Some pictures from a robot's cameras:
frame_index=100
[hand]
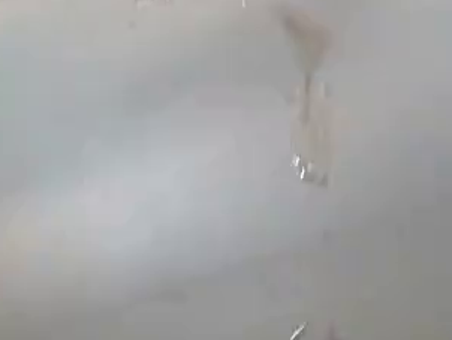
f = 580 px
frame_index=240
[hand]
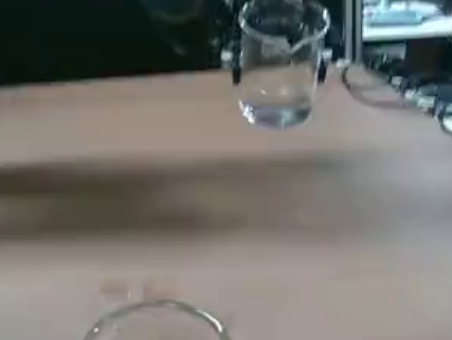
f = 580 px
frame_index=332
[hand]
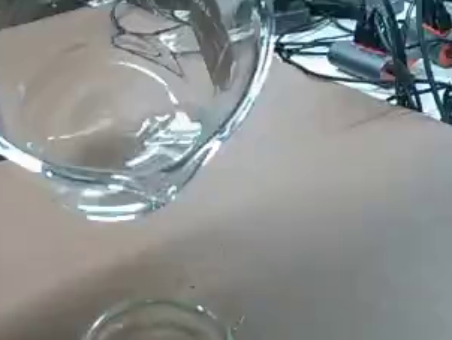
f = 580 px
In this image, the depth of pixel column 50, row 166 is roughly 6.3 in.
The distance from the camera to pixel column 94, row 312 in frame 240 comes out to 19.8 in.
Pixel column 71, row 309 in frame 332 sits 15.6 in from the camera.
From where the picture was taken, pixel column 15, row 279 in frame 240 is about 22.3 in away.
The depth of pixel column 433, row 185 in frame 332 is 18.5 in.
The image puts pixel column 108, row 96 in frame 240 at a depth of 56.1 in.
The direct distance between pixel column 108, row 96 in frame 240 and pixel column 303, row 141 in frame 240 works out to 25.1 in.
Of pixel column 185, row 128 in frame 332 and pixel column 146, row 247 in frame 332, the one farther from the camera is pixel column 146, row 247 in frame 332.
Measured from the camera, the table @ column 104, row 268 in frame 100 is 19.5 in away.
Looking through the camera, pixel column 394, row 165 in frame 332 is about 19.8 in away.
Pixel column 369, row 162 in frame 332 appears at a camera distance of 20.2 in.
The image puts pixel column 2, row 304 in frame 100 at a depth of 19.8 in.
